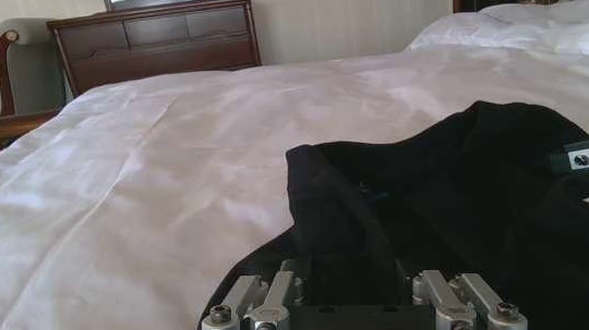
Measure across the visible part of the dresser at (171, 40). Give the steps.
Real size ≈ 112.2 cm
Edge pixels: (62, 58), (254, 27)
Size in pixels = √((254 - 62)² + (58 - 27)²) = 194 px
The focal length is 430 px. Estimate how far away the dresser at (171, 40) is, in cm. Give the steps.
Depth = focal length × real size / size in pixels = 430 × 112.2 / 194 = 248.7 cm
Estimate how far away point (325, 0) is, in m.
3.12
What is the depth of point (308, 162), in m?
0.24
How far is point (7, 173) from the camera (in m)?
0.59
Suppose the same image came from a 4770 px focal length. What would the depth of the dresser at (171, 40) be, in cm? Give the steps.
Depth = focal length × real size / size in pixels = 4770 × 112.2 / 194 = 2758.7 cm
